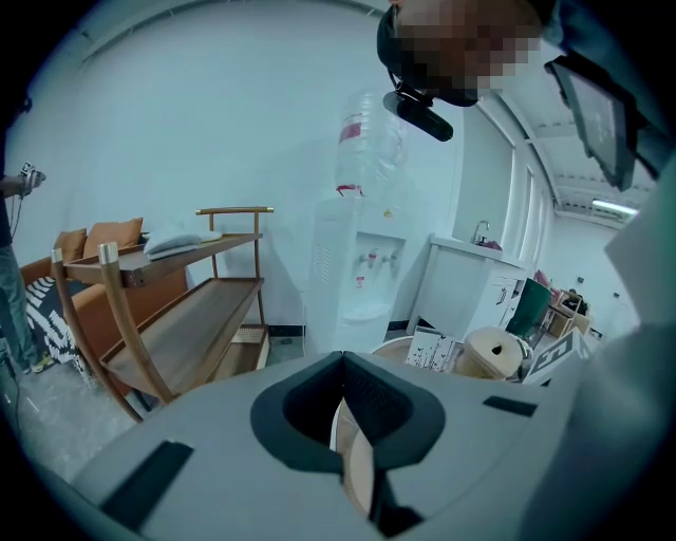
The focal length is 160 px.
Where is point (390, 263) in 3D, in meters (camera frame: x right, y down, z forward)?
(0.183, -0.028, 0.572)

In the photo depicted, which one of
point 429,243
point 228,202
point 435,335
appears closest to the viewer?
point 435,335

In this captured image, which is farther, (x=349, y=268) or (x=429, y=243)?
(x=429, y=243)

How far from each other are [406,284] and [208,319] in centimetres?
114.0

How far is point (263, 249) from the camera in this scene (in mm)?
805

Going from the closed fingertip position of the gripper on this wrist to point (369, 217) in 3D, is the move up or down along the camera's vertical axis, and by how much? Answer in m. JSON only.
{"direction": "up", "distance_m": 0.215}

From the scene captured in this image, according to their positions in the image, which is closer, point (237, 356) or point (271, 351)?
point (237, 356)

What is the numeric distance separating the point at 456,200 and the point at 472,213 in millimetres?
288

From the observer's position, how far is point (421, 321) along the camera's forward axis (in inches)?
46.81

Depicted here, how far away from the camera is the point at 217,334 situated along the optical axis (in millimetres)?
346

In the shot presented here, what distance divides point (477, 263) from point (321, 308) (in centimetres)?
87.3

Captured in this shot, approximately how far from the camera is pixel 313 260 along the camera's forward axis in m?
0.682

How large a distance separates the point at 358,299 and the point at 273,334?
0.708m

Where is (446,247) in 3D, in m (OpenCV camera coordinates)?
(0.703, -0.156, 0.944)

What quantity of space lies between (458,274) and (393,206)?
70.6cm

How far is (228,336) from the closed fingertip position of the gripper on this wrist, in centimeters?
41.1

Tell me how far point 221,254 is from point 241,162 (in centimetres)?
49.6

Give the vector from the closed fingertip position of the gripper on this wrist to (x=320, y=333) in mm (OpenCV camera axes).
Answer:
(-91, 205, 523)

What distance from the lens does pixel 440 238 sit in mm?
958

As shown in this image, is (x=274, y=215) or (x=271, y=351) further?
(x=271, y=351)

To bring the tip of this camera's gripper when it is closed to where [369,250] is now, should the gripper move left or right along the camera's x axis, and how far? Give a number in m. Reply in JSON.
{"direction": "right", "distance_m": 0.087}

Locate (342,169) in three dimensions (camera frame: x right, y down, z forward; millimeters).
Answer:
(8, -366, 517)

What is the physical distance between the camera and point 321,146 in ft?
2.334

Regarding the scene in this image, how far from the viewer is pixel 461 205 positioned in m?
1.056

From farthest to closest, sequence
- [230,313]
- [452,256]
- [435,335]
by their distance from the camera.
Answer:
1. [452,256]
2. [230,313]
3. [435,335]

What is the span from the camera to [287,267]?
0.868m

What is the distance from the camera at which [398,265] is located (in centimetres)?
61.1
